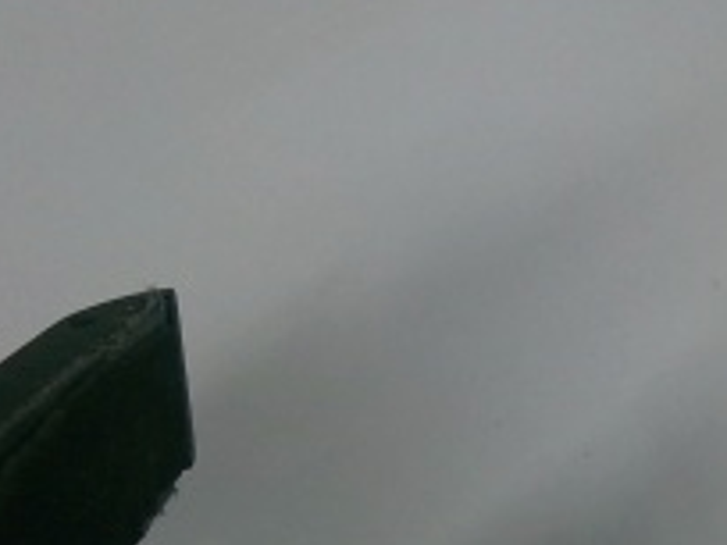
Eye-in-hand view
- How far from the camera would you say point [40, 140] is? Answer in a sentence.
- From where the picture was taken, point [40, 140] is about 21.6 cm away.
- Point to the bare sheet, then give the depth in cm.
- [490, 197], 19.0 cm
- Quick one: depth of point [65, 304]? Answer in a sentence.
- Point [65, 304] is at a depth of 18.9 cm.
